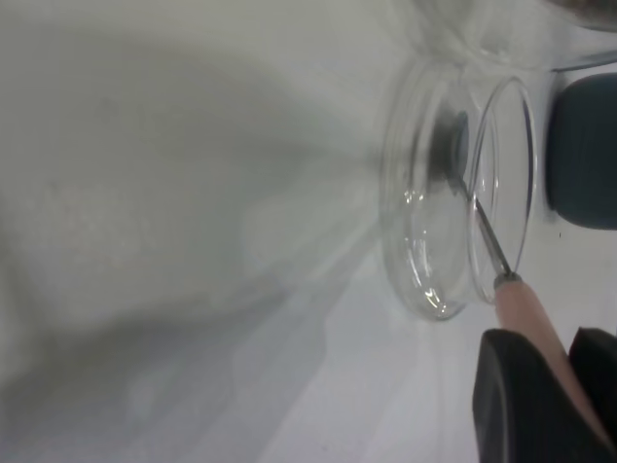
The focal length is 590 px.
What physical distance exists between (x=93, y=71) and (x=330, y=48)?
70mm

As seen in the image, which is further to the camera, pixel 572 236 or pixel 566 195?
pixel 572 236

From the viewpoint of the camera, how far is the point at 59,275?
0.313ft

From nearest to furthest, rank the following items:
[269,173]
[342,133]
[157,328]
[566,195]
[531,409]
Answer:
1. [531,409]
2. [157,328]
3. [269,173]
4. [342,133]
5. [566,195]

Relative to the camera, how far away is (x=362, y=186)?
0.555 ft

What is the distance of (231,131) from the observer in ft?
0.403

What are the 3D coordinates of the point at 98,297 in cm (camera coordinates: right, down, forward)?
(-3.5, 1.1, 10.0)

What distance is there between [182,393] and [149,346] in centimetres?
1.6

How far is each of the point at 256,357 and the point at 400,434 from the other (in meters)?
0.092

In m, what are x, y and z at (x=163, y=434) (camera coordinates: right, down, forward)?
(-0.029, 0.040, 0.118)

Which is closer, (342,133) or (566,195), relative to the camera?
(342,133)

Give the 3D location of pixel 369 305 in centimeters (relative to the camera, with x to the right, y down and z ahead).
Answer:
(1.9, 2.3, 18.3)

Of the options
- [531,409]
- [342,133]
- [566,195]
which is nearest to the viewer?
[531,409]

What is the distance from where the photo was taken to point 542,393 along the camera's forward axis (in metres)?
0.096

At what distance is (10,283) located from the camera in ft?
0.287

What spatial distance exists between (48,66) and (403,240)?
0.127m

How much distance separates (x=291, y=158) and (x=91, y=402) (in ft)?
0.224

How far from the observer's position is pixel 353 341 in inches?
7.02

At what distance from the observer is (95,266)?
101 mm

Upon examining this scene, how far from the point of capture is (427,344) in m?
0.220

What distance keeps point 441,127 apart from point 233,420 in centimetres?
12.3

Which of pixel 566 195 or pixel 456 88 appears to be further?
pixel 566 195

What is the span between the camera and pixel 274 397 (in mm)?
149
